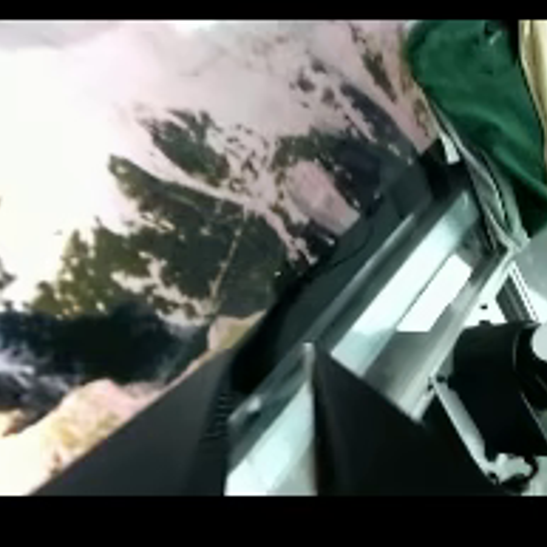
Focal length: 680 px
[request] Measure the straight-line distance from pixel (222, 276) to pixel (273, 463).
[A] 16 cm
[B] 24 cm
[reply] A
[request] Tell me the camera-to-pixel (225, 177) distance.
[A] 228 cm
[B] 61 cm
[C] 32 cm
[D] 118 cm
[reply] B
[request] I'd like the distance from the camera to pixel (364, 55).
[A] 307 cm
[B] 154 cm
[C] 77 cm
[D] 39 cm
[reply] C
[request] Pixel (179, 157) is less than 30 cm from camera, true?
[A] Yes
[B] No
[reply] B
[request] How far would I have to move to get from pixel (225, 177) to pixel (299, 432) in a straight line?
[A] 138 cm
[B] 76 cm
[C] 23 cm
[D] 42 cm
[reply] C
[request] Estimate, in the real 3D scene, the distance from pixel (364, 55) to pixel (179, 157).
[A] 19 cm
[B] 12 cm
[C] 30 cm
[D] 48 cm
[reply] C
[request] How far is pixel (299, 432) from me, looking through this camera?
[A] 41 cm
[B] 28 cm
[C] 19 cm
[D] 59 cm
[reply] D
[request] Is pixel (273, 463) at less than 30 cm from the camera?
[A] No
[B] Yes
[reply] A
